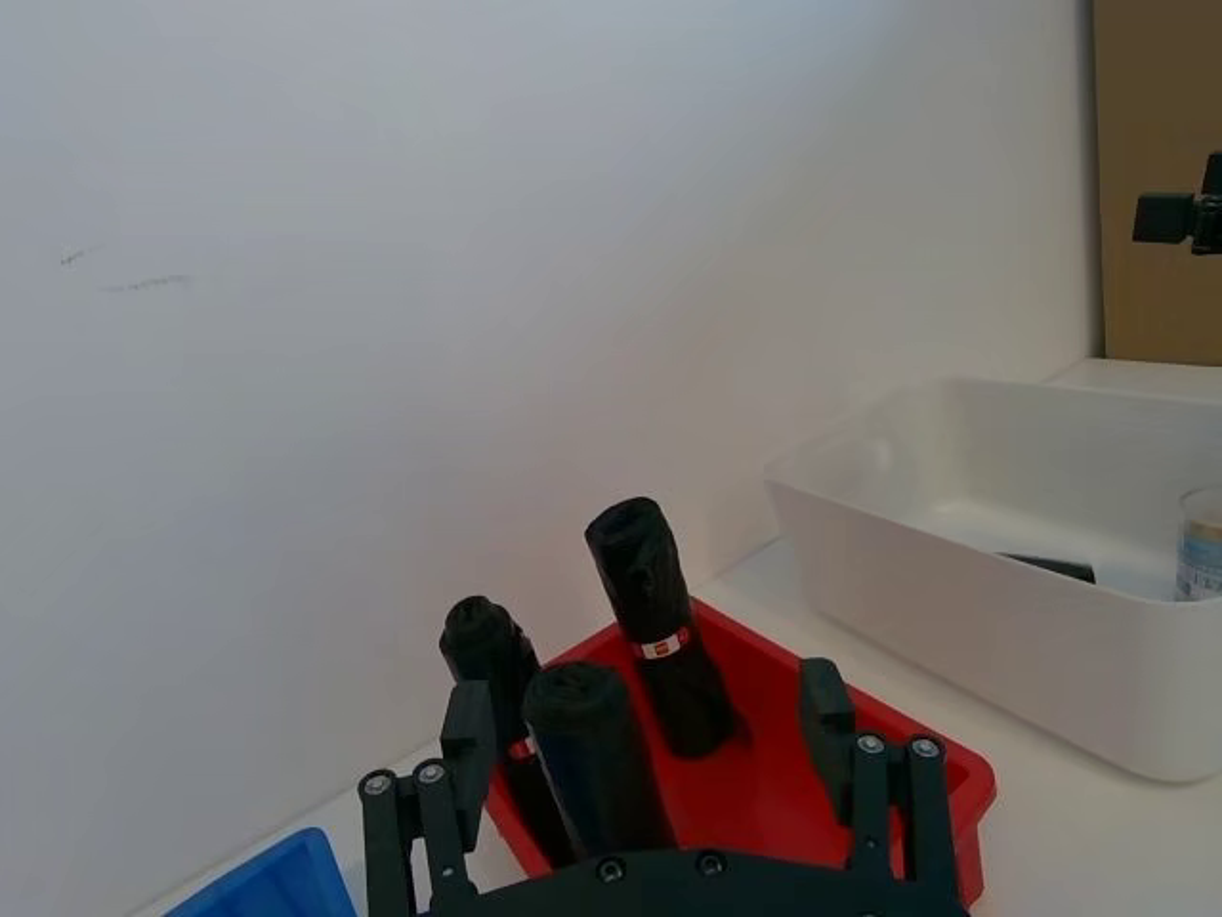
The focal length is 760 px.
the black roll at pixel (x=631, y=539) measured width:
3.7 centimetres
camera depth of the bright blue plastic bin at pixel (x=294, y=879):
38.2 centimetres
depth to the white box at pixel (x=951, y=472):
61.7 centimetres
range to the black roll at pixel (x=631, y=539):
39.2 centimetres
